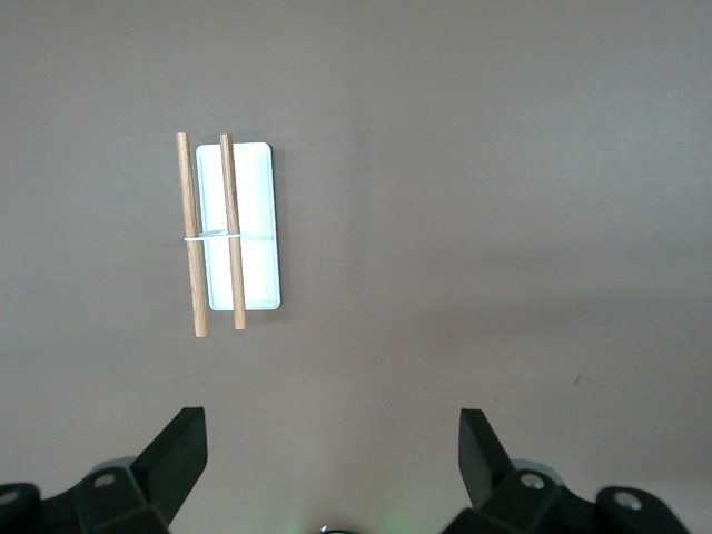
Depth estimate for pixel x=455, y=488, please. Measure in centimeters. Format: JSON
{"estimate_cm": 68.2}
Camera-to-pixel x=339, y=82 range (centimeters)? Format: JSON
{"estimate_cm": 59.7}
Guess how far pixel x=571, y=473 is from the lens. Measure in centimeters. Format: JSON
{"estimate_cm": 67.2}
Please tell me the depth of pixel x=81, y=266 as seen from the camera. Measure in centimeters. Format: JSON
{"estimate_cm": 64.7}
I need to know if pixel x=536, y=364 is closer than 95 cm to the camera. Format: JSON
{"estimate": true}
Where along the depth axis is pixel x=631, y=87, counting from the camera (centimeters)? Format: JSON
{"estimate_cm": 58.6}
